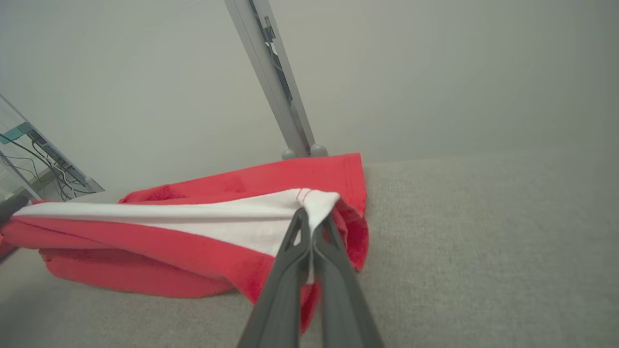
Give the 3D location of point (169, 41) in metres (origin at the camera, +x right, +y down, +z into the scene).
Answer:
(-0.297, -0.319, 0.493)

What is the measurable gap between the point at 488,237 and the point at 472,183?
0.180ft

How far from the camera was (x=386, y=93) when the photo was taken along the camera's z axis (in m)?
0.444

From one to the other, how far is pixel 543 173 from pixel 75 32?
83.9cm

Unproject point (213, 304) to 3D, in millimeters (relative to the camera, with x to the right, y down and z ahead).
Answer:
(-68, 79, 166)

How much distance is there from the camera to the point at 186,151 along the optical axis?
0.690 metres

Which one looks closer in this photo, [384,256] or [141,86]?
[384,256]

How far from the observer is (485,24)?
0.330 meters

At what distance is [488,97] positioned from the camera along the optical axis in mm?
392

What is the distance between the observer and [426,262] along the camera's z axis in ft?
0.477

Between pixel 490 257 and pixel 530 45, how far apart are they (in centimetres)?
38.2

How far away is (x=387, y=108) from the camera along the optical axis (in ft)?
1.517

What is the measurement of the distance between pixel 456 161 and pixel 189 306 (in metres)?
0.251

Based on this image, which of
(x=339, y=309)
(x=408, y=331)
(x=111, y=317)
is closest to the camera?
(x=339, y=309)

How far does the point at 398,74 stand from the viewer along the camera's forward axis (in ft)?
1.362

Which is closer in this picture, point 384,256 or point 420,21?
point 384,256

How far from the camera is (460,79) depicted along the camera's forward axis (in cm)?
38.7

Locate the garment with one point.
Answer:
(184, 261)
